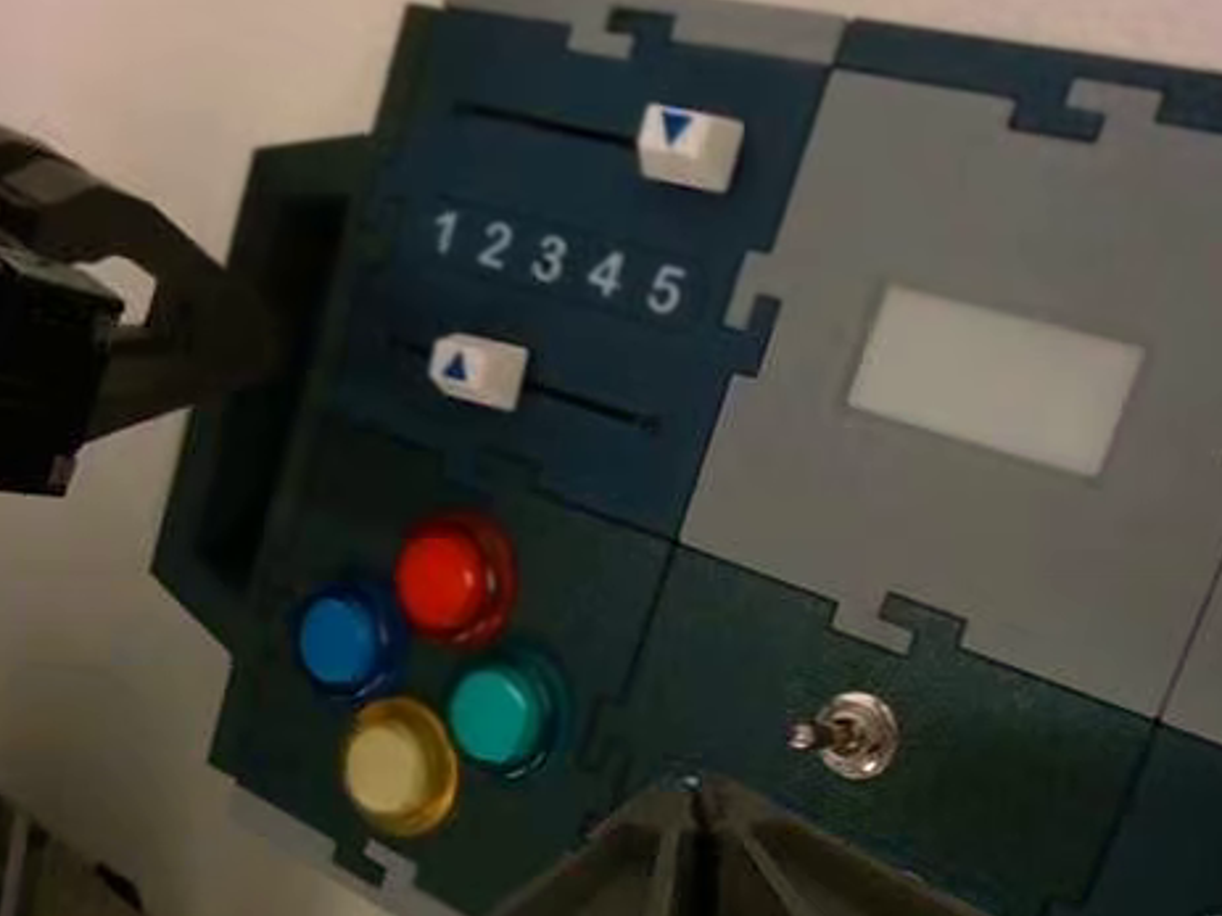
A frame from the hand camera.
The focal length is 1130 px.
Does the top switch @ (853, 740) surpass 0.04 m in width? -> no
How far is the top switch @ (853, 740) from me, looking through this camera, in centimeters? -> I'd estimate 22.3 cm.
